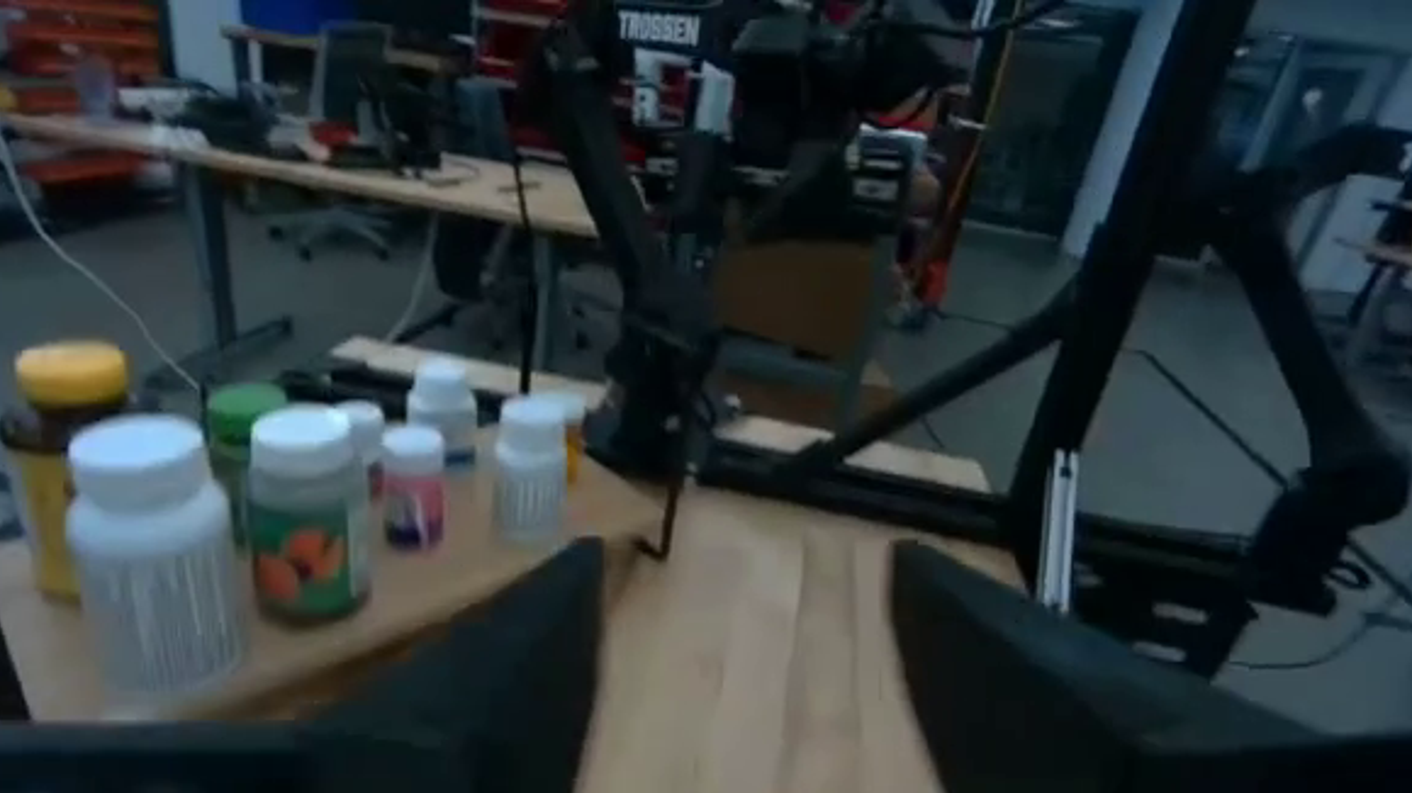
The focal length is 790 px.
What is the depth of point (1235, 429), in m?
3.245
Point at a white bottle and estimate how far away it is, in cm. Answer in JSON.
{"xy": [152, 546], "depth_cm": 34.9}
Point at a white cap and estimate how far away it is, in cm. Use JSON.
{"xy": [135, 458], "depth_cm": 34.0}
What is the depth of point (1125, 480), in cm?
277.4
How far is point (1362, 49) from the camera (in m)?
4.601
